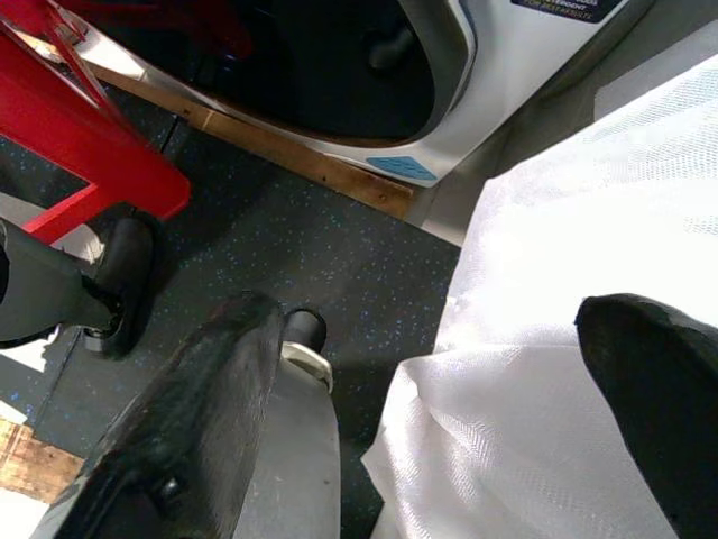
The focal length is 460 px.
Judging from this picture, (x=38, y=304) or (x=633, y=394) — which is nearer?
(x=633, y=394)

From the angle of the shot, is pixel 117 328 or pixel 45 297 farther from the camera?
pixel 117 328

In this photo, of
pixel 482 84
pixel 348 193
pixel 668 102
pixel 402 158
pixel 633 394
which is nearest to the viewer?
pixel 633 394

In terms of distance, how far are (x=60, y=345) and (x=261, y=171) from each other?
0.388m

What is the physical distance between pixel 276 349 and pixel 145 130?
66.6 centimetres

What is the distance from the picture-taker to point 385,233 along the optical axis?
0.654m

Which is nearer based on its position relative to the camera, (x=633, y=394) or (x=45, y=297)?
(x=633, y=394)

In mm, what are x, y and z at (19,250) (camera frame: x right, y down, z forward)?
(-262, -10, 347)

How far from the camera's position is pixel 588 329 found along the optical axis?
0.329 ft

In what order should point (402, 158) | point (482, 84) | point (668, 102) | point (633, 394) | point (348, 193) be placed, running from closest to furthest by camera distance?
point (633, 394)
point (668, 102)
point (482, 84)
point (402, 158)
point (348, 193)

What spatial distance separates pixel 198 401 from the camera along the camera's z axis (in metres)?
0.060

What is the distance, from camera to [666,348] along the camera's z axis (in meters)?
0.074

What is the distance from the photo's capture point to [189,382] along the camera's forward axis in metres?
0.063

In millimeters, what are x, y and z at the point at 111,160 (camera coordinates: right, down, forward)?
(-271, -113, 492)

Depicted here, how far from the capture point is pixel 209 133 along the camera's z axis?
708mm

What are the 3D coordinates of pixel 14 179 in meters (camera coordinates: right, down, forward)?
(-0.514, -0.126, 0.669)

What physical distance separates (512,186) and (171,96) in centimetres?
62.9

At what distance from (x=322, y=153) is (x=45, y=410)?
553 millimetres

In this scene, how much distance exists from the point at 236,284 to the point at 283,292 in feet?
0.224

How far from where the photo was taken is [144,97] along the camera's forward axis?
717mm

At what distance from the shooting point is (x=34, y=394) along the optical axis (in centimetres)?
65.5

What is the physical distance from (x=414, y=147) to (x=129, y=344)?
476 millimetres

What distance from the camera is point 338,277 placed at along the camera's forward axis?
2.142 ft
